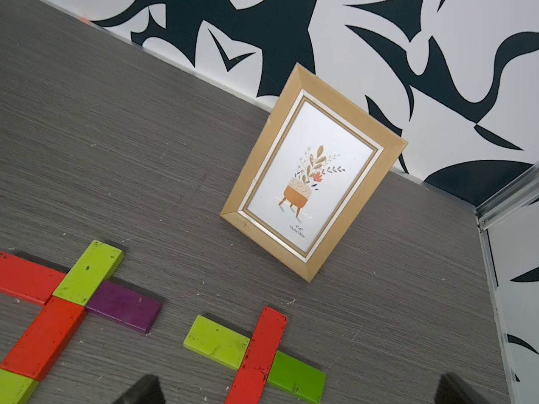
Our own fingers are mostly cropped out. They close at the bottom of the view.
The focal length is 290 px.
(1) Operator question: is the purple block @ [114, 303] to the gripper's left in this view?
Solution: Yes.
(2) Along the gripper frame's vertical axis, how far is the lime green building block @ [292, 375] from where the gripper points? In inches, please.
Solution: The up/down offset of the lime green building block @ [292, 375] from the tool axis, in gripper coordinates, is 6.9 in down.
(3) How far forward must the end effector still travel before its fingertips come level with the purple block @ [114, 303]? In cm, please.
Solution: Still 15.1 cm.
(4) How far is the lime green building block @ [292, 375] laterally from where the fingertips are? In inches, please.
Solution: Roughly 0.5 in to the left for the lime green building block @ [292, 375].
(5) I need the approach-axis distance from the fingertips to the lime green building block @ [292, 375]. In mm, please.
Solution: Approximately 137 mm.
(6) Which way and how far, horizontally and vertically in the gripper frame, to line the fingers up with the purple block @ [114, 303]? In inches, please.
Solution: The alignment correction needed for the purple block @ [114, 303] in the gripper frame is 7.3 in to the left and 3.8 in down.
